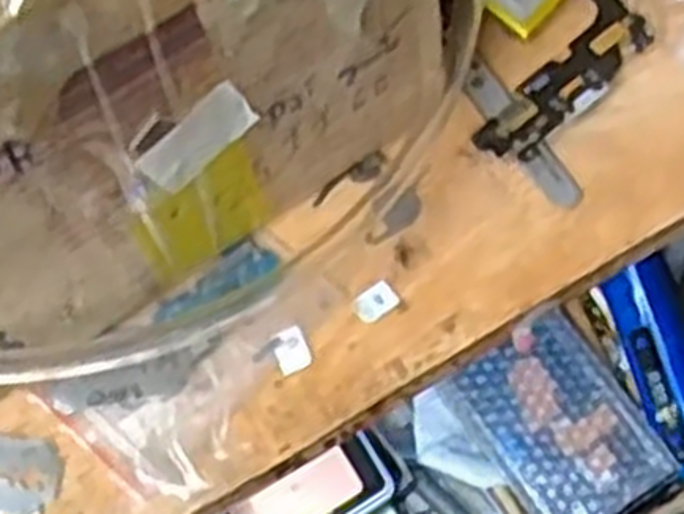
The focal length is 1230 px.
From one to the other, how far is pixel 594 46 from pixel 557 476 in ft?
1.190

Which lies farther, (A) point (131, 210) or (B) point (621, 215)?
(B) point (621, 215)

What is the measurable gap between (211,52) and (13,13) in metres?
0.067

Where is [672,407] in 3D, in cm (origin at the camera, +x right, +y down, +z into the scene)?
(18.7, 8.5, 68.8)

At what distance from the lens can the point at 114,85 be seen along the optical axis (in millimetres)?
270

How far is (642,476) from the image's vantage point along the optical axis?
26.63 inches

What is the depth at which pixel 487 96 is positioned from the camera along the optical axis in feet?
1.229

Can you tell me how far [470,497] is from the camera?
2.330 ft

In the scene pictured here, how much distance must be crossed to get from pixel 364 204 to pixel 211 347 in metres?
0.061

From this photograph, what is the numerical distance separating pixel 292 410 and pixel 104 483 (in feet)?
0.181

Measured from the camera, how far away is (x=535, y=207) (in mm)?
362

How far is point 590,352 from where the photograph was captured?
2.342 ft

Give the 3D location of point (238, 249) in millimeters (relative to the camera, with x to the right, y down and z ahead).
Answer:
(-30, -2, 366)

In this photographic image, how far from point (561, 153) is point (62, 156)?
0.155 meters

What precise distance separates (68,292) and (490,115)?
135 millimetres

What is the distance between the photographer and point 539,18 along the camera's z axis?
37.4 cm

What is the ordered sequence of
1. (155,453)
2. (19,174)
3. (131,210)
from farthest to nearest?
1. (155,453)
2. (131,210)
3. (19,174)

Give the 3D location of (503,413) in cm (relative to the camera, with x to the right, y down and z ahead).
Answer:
(9.2, 8.9, 69.5)

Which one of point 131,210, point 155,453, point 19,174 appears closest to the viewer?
point 19,174

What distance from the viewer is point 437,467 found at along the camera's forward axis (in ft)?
2.341

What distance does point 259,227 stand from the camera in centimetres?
36.9

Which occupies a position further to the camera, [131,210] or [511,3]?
[511,3]

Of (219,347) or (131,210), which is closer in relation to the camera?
(131,210)
